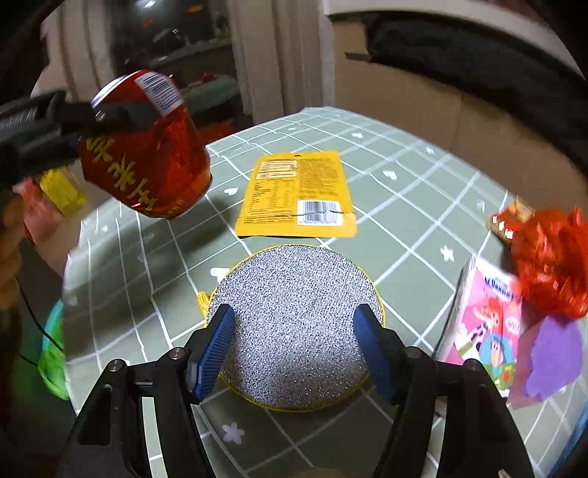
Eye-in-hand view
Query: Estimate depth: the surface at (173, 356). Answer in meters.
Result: About 0.070 m.
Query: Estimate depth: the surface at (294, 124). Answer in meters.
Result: About 0.337 m.
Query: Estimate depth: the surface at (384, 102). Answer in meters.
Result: About 0.523 m.
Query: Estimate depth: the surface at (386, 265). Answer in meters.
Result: About 0.153 m.
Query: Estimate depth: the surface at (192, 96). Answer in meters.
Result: About 0.854 m.
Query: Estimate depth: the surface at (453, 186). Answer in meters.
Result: About 0.200 m.
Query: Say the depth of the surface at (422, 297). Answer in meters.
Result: About 0.133 m.
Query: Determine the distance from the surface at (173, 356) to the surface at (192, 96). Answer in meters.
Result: About 1.210 m.
